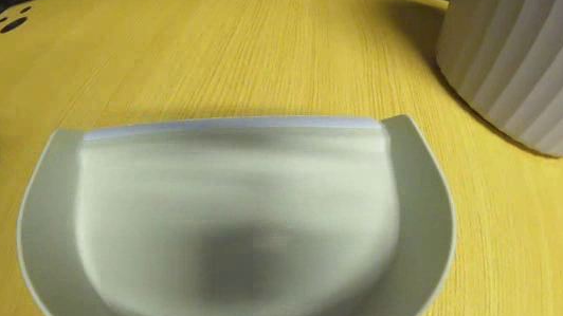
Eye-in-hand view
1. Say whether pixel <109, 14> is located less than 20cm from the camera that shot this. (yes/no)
no
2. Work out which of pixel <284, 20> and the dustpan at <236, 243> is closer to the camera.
dustpan at <236, 243>
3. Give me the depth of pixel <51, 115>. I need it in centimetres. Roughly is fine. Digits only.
25
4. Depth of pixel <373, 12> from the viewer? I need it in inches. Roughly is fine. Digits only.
15
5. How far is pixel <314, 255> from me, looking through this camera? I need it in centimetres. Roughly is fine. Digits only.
16
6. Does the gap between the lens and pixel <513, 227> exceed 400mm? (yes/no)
no
